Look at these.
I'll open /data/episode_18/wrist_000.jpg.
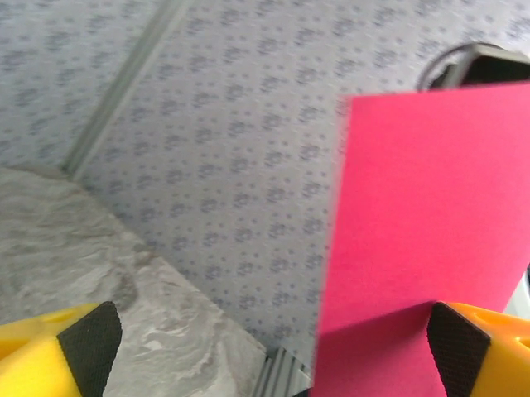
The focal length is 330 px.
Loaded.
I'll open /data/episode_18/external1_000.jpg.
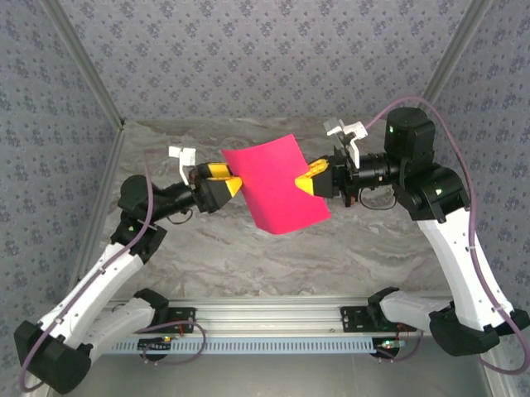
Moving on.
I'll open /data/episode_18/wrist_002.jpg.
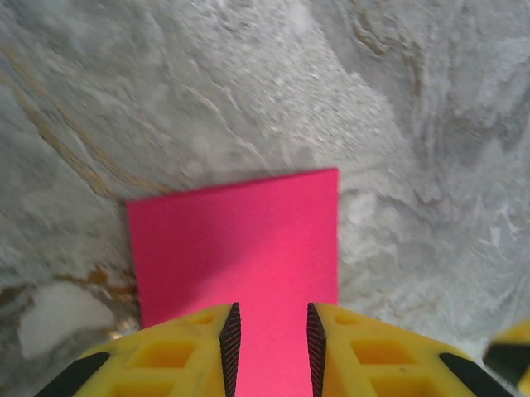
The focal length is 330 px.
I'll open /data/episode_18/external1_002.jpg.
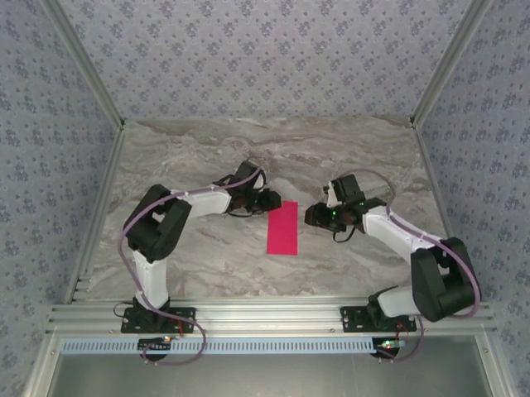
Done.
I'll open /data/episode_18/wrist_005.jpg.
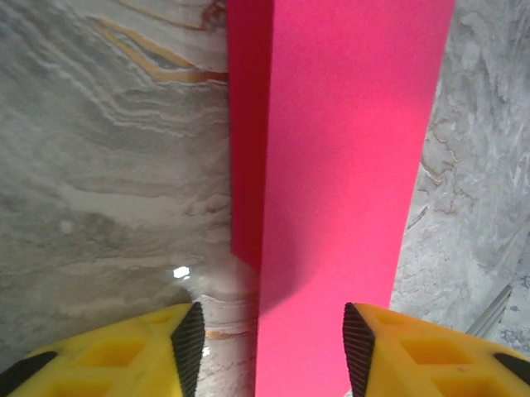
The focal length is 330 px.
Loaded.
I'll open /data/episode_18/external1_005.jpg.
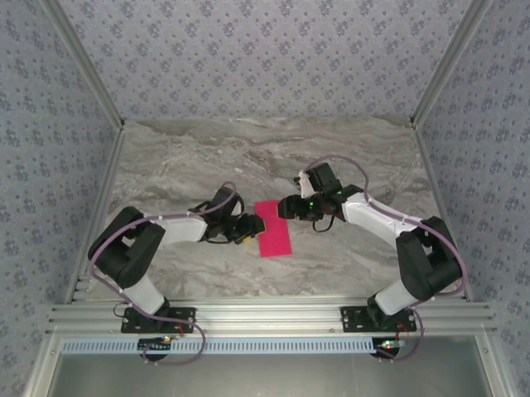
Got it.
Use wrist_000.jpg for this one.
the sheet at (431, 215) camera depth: 8.3 cm
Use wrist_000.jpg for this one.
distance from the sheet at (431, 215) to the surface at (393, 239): 1.2 cm
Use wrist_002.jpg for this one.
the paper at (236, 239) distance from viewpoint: 11.5 cm
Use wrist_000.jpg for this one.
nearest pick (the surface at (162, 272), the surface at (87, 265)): the surface at (87, 265)
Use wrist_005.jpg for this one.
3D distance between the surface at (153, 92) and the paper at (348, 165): 5.8 cm
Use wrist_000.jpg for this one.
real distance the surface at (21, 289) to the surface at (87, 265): 13.0 cm
